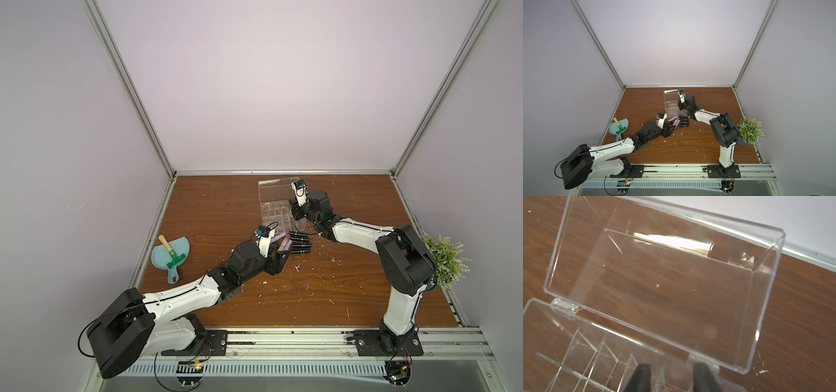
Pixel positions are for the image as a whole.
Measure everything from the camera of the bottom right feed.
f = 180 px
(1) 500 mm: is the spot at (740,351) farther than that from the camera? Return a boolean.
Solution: False
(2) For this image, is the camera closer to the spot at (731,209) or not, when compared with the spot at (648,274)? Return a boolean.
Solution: False
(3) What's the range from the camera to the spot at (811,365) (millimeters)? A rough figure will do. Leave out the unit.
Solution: 249
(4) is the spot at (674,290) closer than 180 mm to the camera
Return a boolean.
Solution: False
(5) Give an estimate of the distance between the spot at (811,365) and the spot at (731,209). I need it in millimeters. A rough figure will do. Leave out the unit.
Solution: 259
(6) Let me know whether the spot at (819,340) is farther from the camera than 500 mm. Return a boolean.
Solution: False
